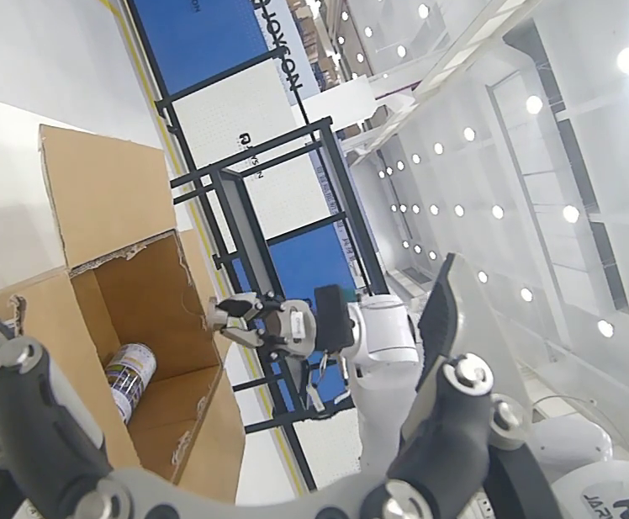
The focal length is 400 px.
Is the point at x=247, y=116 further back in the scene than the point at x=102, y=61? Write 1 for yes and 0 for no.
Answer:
1
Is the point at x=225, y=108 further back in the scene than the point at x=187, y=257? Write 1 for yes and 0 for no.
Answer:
1
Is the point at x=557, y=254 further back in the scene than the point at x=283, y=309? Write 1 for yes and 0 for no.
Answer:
1
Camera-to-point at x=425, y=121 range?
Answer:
6.31 metres
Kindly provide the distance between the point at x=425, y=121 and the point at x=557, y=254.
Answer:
2.57 metres
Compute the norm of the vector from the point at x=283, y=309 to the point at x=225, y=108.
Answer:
2.98 metres
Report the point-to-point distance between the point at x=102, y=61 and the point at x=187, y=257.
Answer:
2.47 metres
